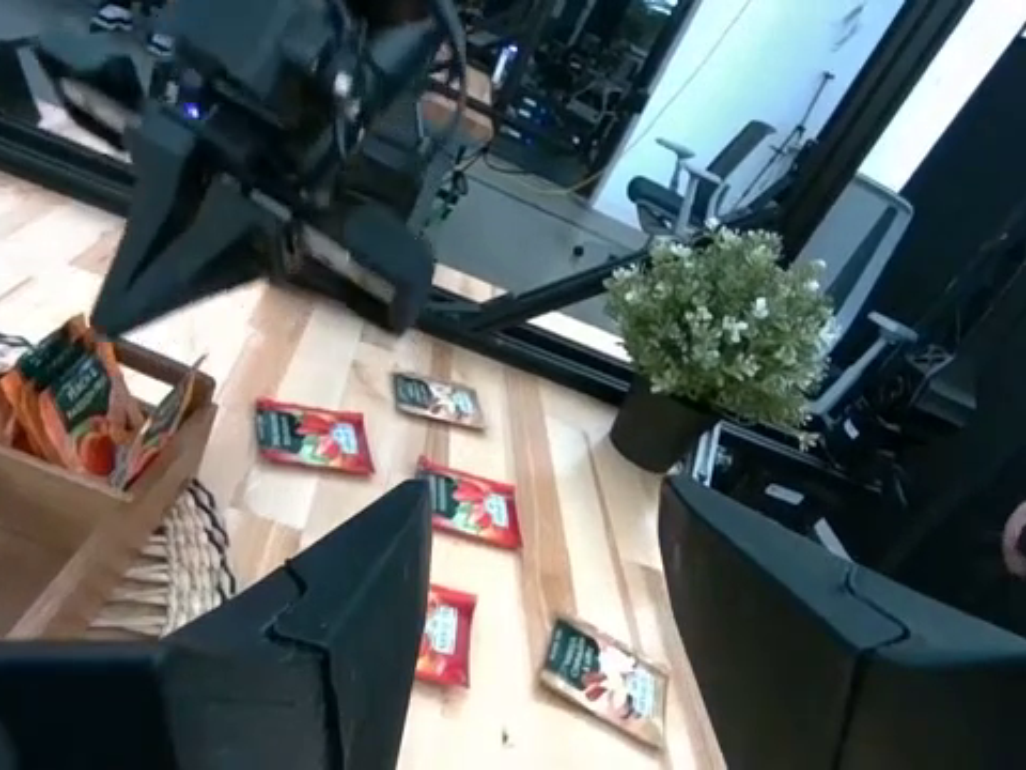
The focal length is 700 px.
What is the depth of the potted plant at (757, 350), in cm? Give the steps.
Physical size ≈ 15.3 cm
Opposite edges: (630, 352), (829, 349)
Size in the image = √((829 - 630)² + (352 - 349)²) = 199 px
Distance = focal length · physical size / size in the image = 700 · 15.3 / 199 = 53.8 cm
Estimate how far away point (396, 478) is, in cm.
46.9
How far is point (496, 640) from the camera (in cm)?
38.8
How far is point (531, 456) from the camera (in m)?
0.565
